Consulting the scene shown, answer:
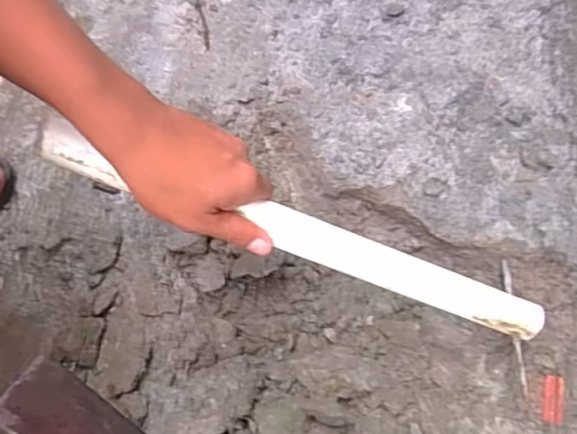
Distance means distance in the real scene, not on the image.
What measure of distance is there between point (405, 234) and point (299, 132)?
159 millimetres

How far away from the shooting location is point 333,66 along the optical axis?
0.62 meters

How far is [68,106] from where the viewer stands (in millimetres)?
322

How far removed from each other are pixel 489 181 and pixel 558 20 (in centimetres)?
22.0

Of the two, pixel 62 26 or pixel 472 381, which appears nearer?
pixel 62 26

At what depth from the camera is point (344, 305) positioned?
52.0cm

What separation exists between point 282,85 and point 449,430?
0.40 metres

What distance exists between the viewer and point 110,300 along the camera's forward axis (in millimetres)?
509

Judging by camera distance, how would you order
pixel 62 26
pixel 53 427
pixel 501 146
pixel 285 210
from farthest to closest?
pixel 501 146 > pixel 285 210 > pixel 62 26 > pixel 53 427

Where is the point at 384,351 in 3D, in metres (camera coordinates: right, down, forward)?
(0.088, 0.123, 0.499)

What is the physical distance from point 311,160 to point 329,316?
6.59 inches

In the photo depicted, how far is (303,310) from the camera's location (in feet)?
1.68

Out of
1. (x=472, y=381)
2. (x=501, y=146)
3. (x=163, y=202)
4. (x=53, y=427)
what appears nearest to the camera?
(x=53, y=427)

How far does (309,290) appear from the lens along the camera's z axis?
521mm

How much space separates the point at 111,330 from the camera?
19.74 inches

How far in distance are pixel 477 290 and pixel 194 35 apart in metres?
0.44

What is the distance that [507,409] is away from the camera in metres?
0.48

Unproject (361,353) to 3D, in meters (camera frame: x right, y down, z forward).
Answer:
(0.065, 0.122, 0.489)

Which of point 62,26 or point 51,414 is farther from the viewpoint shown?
point 62,26

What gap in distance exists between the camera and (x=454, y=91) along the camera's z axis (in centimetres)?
55.8

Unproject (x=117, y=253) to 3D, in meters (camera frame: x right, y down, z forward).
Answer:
(-0.165, 0.035, 0.529)

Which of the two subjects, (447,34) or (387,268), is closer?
(387,268)

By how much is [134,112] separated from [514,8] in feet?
1.69
